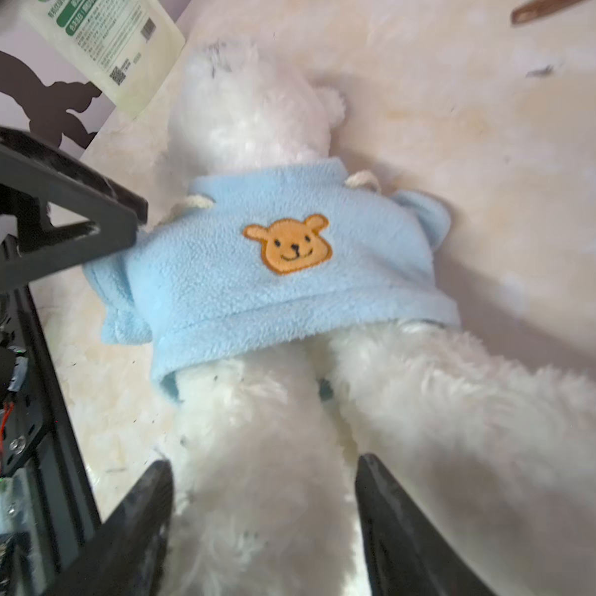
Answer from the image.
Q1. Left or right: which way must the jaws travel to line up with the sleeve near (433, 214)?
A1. right

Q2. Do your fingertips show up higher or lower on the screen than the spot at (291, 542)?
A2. higher

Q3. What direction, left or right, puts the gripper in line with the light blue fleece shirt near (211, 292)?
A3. left

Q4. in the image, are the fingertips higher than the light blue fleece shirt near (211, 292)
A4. no

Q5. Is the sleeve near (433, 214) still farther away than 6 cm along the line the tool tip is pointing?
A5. yes

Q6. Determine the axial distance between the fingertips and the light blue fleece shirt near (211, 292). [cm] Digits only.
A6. 5.9

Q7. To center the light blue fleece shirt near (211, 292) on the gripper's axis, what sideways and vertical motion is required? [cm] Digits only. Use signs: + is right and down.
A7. [-1.9, -2.2]

